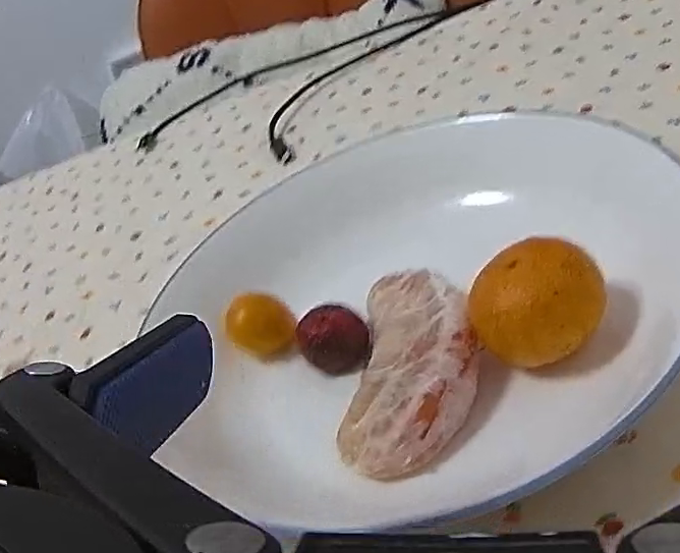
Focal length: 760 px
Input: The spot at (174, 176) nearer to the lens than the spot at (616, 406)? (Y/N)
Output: N.
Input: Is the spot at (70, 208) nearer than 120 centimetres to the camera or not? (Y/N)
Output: Y.
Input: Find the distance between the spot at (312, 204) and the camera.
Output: 33 centimetres.
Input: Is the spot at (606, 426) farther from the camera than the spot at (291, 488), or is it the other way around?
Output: The spot at (291, 488).
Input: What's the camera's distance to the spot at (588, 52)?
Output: 42 centimetres.
